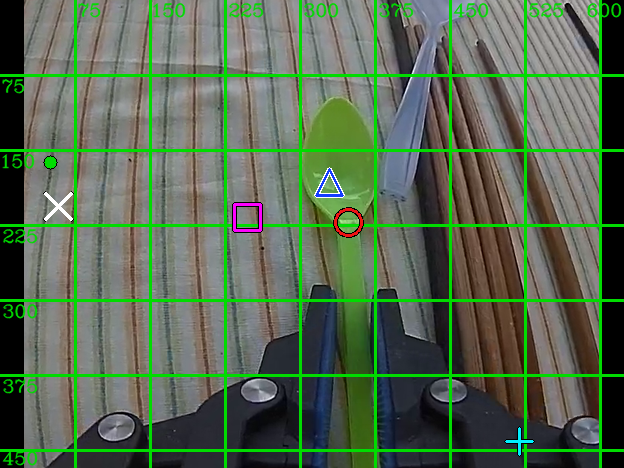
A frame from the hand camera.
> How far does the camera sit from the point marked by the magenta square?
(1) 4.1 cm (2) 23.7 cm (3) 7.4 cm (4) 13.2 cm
4
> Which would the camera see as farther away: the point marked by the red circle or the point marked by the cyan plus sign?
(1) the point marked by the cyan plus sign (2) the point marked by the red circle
2
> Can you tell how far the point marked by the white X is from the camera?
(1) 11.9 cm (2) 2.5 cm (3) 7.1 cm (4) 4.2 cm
1
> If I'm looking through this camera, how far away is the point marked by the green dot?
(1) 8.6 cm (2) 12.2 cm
2
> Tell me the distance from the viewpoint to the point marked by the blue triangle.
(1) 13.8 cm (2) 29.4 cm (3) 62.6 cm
1
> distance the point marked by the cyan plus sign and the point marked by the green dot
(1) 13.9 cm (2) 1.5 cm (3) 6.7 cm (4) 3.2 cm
1
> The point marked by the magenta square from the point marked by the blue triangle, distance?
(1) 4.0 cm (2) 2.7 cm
2
